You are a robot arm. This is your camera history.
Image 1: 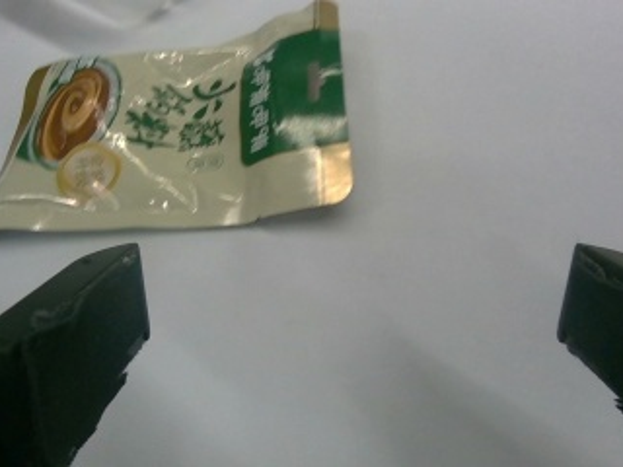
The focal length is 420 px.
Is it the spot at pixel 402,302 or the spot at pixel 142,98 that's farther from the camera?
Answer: spot at pixel 142,98
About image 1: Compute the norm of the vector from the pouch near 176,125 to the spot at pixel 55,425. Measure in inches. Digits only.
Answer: 6.7
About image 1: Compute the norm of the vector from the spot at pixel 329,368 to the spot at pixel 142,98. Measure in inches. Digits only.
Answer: 6.3
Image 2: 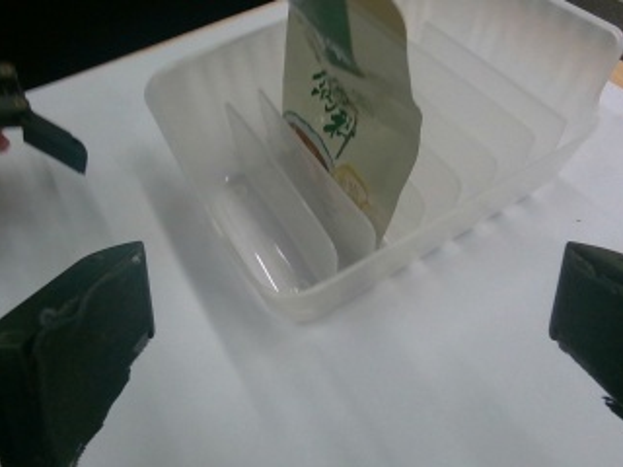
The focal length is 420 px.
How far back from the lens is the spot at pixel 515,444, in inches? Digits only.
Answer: 7.7
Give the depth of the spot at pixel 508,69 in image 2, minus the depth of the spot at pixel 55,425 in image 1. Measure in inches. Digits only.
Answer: 8.7
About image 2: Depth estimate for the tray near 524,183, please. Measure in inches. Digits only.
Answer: 9.7
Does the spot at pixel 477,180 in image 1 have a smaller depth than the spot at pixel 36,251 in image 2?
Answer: Yes.
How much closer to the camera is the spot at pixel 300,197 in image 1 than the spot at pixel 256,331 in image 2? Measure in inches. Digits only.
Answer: 2.8
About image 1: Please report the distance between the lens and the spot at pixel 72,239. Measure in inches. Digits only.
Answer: 7.4
